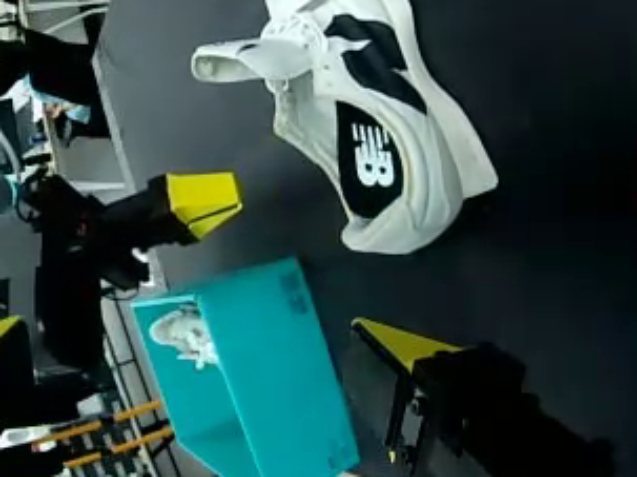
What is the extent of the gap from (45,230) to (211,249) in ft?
1.715

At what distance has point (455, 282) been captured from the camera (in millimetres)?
379

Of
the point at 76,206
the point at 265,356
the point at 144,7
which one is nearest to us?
the point at 76,206

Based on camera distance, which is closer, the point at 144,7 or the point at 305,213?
the point at 305,213

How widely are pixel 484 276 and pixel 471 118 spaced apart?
125mm

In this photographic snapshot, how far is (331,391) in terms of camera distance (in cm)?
54.6

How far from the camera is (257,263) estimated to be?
63.5cm

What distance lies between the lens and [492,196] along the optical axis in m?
0.328

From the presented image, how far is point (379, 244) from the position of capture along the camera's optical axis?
291 mm

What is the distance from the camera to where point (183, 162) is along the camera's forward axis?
739 mm

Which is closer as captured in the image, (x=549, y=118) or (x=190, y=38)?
(x=549, y=118)

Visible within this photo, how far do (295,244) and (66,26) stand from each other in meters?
3.566

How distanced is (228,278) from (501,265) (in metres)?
0.335

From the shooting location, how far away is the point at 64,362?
0.222 m

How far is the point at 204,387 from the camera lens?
0.811m

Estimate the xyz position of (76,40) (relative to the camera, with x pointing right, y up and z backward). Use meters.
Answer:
(-1.957, 1.630, -3.012)

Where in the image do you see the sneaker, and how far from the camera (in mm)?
(373,97), 286 mm

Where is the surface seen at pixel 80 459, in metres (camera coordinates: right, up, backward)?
(-1.292, -1.414, -2.183)
